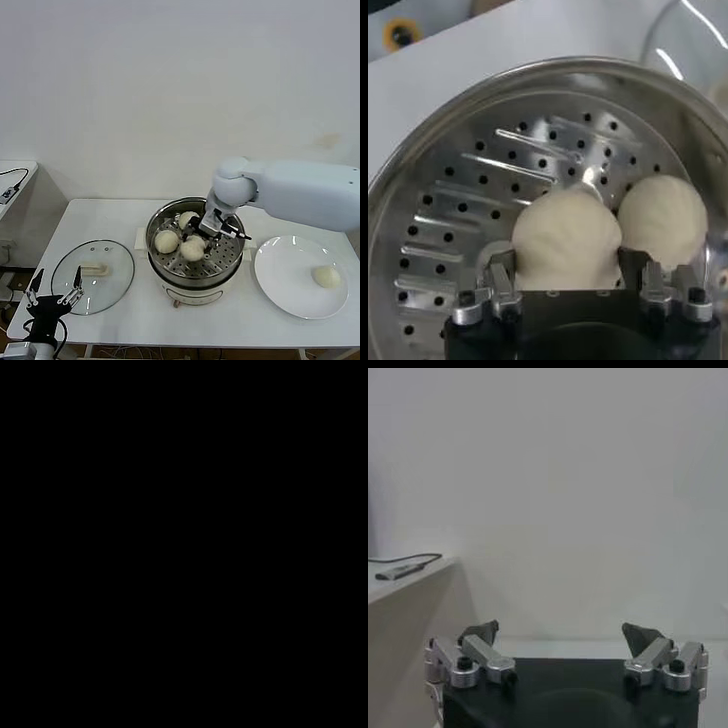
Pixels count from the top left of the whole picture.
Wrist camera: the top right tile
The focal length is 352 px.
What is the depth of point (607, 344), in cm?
12.6
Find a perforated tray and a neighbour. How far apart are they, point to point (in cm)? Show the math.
Perforated tray: at (467, 204), depth ~ 25.4 cm
Neighbour: at (664, 220), depth ~ 25.7 cm
Gap in the image plane ~ 14.5 cm
Depth gap = 25.7 - 25.4 = 0.3 cm
Distance = sqrt(gap in the image plane**2 + depth gap**2) = sqrt(14.5**2 + 0.3**2) = 14.5 cm
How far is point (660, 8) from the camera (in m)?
0.474
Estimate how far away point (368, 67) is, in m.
0.366
